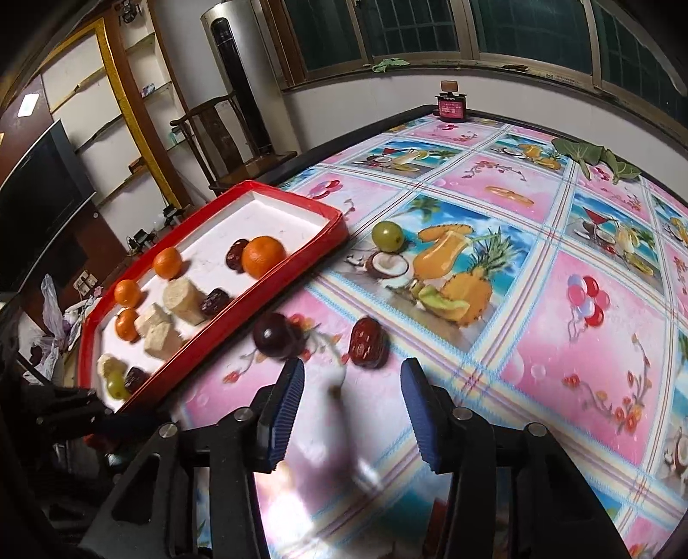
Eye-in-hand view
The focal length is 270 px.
object width the green grape at pixel <388, 235>: 0.025 meters
the wrinkled red date at pixel <369, 346> distance from viewpoint: 0.138 meters
